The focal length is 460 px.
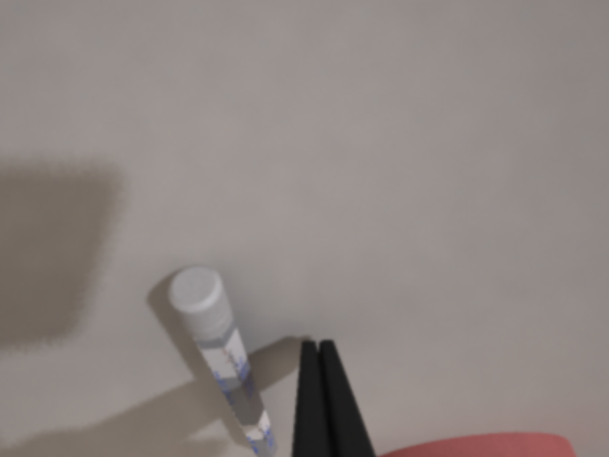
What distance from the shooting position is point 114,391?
13.1 centimetres

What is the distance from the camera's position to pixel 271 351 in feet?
0.395

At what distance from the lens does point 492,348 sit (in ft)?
0.437

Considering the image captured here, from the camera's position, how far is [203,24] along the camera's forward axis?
50 mm

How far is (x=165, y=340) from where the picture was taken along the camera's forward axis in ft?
0.358

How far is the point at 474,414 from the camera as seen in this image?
18.4cm

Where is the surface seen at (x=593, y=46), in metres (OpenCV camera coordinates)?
(0.035, -0.022, 0.060)

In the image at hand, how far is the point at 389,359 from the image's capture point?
0.132 metres

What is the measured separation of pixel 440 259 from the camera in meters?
0.094
